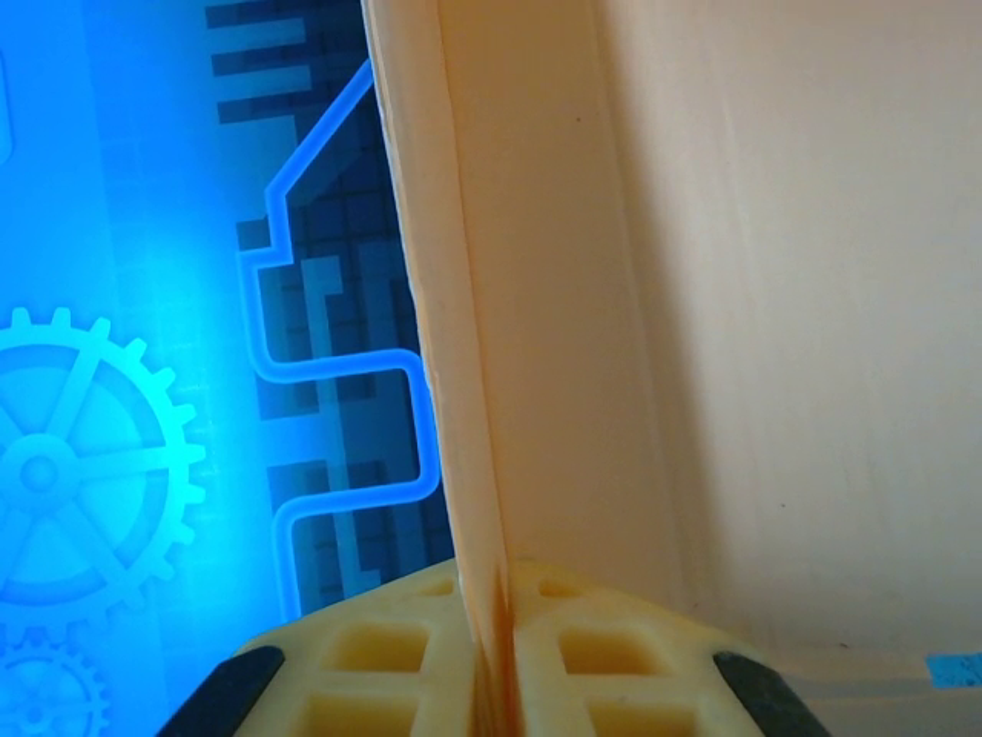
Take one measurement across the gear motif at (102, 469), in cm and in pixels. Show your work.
True span: about 26.9 cm
Edge pixels: (102, 320), (102, 628)
Span in the image = 628 - 320 = 308 px
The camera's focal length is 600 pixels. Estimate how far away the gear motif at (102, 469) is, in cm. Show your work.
Distance = focal length * true span / span in the image = 600 * 26.9 / 308 = 52.4 cm
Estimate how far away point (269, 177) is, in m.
0.523
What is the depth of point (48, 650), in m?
0.513
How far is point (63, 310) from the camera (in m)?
0.519
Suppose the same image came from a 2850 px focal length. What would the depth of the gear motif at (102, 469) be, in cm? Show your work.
Distance = focal length * true span / span in the image = 2850 * 26.9 / 308 = 248.9 cm
